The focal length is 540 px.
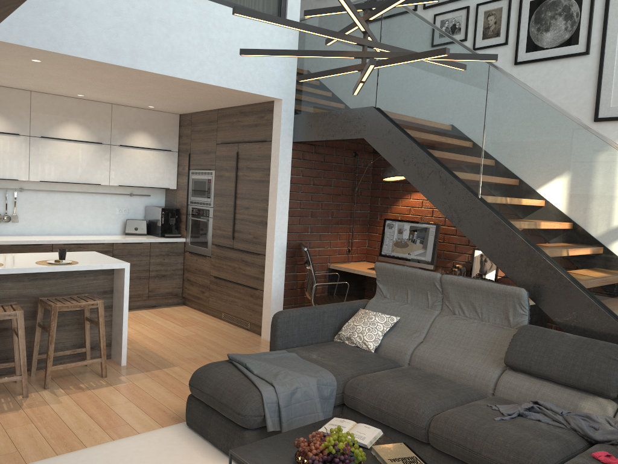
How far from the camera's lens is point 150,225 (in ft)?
22.2

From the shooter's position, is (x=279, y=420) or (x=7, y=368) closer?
(x=279, y=420)

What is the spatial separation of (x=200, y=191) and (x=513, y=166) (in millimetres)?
4767

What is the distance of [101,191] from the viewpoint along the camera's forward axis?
6530 millimetres

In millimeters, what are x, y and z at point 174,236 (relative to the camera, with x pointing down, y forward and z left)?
(56, 6664, 1672)

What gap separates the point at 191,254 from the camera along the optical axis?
6.57m

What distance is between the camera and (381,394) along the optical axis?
3.05 metres

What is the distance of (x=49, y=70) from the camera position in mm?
4527

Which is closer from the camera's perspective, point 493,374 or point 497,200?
point 493,374

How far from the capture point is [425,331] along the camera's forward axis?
3.83 meters

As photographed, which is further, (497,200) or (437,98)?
(437,98)

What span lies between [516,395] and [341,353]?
45.5 inches

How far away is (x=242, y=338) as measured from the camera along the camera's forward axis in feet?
17.8

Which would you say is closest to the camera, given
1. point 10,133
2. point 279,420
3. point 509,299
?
point 279,420

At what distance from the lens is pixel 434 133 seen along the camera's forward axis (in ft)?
13.6

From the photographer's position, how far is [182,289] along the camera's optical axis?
673 centimetres

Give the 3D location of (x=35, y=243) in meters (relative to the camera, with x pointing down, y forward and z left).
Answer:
(0.12, 5.54, 2.83)

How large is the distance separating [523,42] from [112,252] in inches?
187

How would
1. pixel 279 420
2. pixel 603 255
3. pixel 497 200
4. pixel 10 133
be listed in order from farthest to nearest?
pixel 10 133
pixel 497 200
pixel 603 255
pixel 279 420

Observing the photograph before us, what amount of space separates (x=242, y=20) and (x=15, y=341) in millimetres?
3245

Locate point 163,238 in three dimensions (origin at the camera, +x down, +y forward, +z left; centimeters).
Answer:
(8, 654, 177)

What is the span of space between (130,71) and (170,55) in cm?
35

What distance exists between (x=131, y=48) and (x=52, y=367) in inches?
97.3
